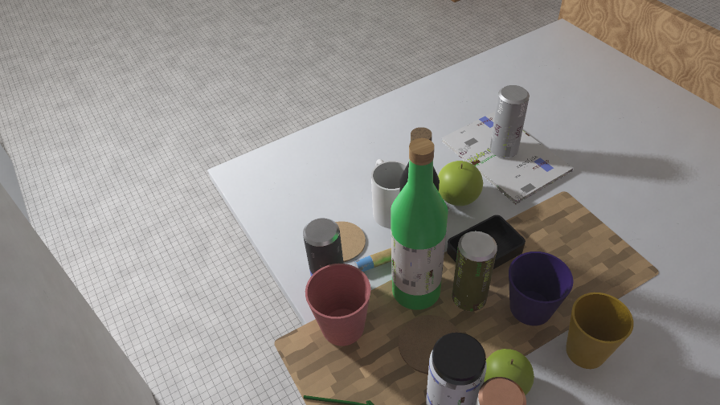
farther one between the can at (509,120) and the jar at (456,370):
The can.
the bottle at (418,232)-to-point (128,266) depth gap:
99.5 cm.
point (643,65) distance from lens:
127.4 cm.
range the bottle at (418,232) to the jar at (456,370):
17.8 cm.
